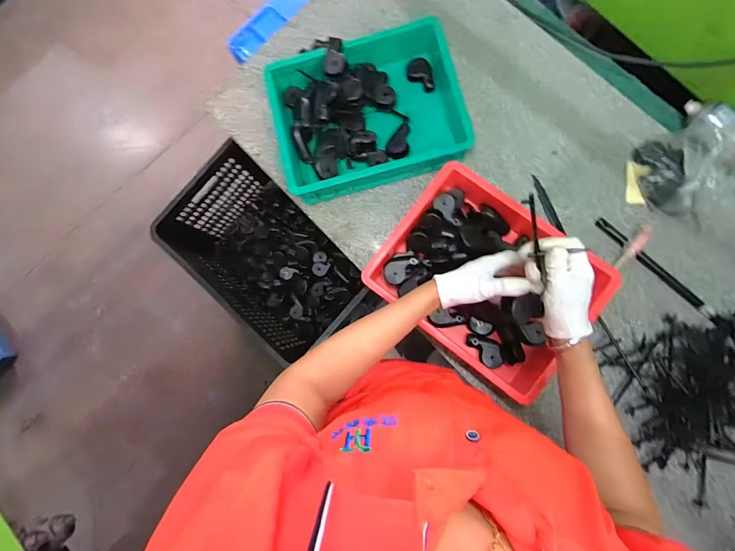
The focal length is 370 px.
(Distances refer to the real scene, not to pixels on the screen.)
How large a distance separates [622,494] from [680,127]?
642 mm

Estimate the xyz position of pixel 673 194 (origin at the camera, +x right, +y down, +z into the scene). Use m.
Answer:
(0.524, -0.139, 0.626)

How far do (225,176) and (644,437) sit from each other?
3.537 ft

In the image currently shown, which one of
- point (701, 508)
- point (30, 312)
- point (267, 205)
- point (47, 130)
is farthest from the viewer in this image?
point (47, 130)

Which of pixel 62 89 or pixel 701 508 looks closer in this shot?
pixel 701 508

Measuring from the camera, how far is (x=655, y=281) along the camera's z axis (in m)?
0.64

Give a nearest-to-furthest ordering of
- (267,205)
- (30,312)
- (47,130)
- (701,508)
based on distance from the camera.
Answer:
(701,508), (267,205), (30,312), (47,130)

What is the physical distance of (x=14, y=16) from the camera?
166.7cm

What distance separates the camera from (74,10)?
165.2cm

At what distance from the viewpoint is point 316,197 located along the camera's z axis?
0.71 meters

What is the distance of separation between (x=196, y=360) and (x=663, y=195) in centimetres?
163.5

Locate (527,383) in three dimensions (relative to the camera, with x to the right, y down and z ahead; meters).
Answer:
(0.268, 0.181, 0.613)

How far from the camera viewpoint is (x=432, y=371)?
550mm

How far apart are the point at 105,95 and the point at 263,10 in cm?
111.1

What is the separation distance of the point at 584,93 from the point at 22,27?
7.820 feet

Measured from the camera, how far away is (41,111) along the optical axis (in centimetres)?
165.6

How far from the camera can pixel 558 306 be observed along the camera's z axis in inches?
17.29

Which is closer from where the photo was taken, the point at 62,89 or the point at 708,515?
the point at 708,515

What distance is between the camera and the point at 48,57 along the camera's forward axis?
1588mm

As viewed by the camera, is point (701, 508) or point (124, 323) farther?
point (124, 323)

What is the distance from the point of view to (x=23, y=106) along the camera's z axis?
1637 millimetres

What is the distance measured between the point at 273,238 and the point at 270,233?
0.072 feet

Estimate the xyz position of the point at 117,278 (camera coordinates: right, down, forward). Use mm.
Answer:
(-1058, 11, 1549)
